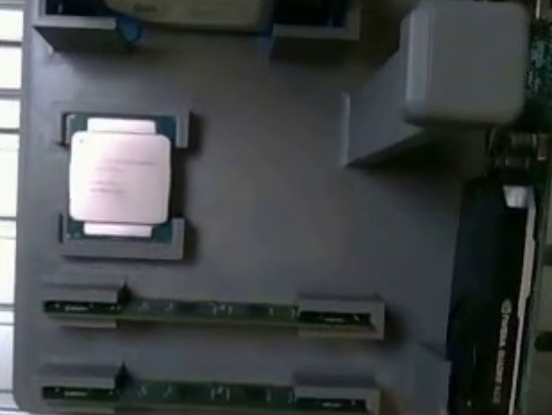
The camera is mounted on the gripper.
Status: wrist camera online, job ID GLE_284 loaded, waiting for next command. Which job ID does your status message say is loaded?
GLE_284

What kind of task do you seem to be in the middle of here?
Handling computer parts

Between the grey tray seen at [252, 156] and the surface at [420, 308], how far is it? Give it in centimeters. Just the number.
10.0

Which sits further from the lens, the surface at [508, 149] or the grey tray seen at [252, 156]?
grey tray seen at [252, 156]

How far away does the surface at [418, 156] sit from the point where this was shot? Give it in centimeters. Just the number.
31.7

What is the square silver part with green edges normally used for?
Running a computer's calculations

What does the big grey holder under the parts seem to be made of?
Plastic

Estimate how far from the lens the ram seen at [211, 396] is. Give it in centimeters. Just the number.
29.5

